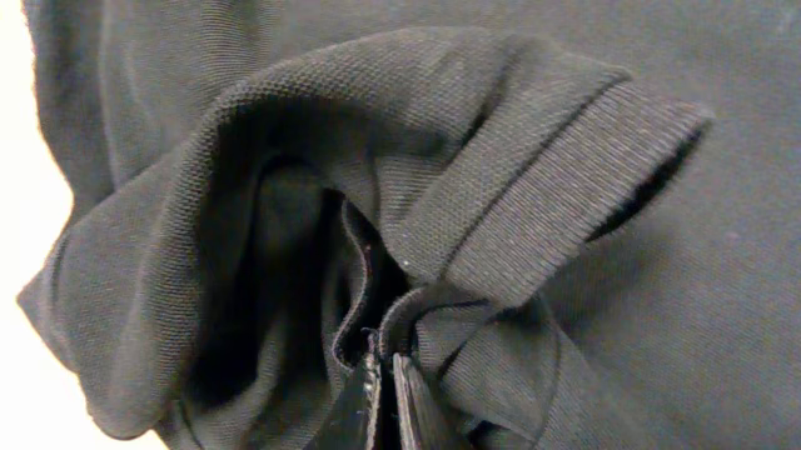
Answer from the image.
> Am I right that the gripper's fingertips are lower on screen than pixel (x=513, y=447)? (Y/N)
N
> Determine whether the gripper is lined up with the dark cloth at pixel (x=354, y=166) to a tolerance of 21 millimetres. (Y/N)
N
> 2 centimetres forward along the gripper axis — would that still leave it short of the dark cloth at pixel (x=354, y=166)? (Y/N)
N
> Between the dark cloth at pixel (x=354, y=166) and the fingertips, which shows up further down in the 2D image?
the fingertips
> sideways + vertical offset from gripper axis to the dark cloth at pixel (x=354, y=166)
left: 8 millimetres, then up: 47 millimetres
